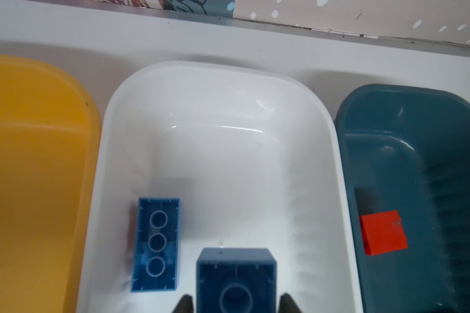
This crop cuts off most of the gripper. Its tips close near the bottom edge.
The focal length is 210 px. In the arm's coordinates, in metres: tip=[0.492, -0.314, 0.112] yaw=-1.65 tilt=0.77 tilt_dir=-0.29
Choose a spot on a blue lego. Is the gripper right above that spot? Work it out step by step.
Blue lego: at (234, 272)
Where the gripper would land: (232, 305)
Offset right in the image: about -0.002 m
Offset up in the image: about 0.015 m
Image right, in the arm's axes = (cos(yaw), sin(yaw)) = (cos(-1.65), sin(-1.65)) = (-0.079, -0.997)
Image up, in the arm's axes = (-sin(yaw), cos(yaw)) = (0.997, -0.079)
Move = offset right * image right + offset up * image up = -0.002 * (-0.079, -0.997) + 0.015 * (0.997, -0.079) = (0.015, 0.001) m
Goal = tip + move = (0.492, -0.314) + (0.015, 0.001) = (0.507, -0.313) m
Length of the move = sqrt(0.015^2 + 0.001^2) = 0.015 m
Lined up (within 0.02 m)? 0.015 < 0.02, so yes
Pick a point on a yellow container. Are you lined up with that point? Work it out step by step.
Yellow container: at (18, 127)
Where the gripper would land: (232, 305)
Offset right in the image: about -0.164 m
Offset up in the image: about 0.114 m
Image right, in the arm's axes = (cos(yaw), sin(yaw)) = (cos(-1.65), sin(-1.65)) = (-0.079, -0.997)
Image up, in the arm's axes = (-sin(yaw), cos(yaw)) = (0.997, -0.079)
Move = offset right * image right + offset up * image up = -0.164 * (-0.079, -0.997) + 0.114 * (0.997, -0.079) = (0.127, 0.155) m
Goal = tip + move = (0.492, -0.314) + (0.127, 0.155) = (0.619, -0.159) m
Length of the move = sqrt(0.127^2 + 0.155^2) = 0.200 m
Lined up (within 0.02 m)? 0.200 >= 0.02, so no
